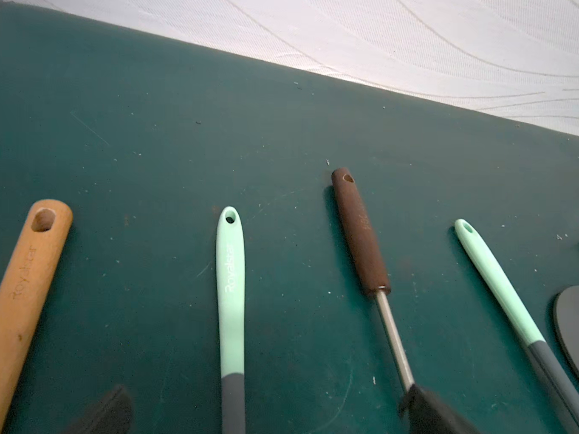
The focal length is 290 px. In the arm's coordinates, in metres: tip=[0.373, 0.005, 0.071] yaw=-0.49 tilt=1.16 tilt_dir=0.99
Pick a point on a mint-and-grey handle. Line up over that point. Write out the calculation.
Mint-and-grey handle: at (230, 278)
Where the gripper would land: (245, 428)
Error right in the image ≈ -0.014 m
Error up in the image ≈ 0.074 m
Image right, in the arm's axes = (cos(yaw), sin(yaw)) = (cos(-0.49), sin(-0.49)) = (0.882, -0.471)
Image up, in the arm's axes = (-sin(yaw), cos(yaw)) = (0.471, 0.882)
Move = error right × image right + error up × image up = -0.014 × (0.882, -0.471) + 0.074 × (0.471, 0.882) = (0.023, 0.072) m
New position = tip + move = (0.373, 0.005) + (0.023, 0.072) = (0.396, 0.077) m
Length of the move = √(0.023² + 0.072²) = 0.076 m
Lined up to begin with (within 0.02 m)? 0.076 ≥ 0.02, so no
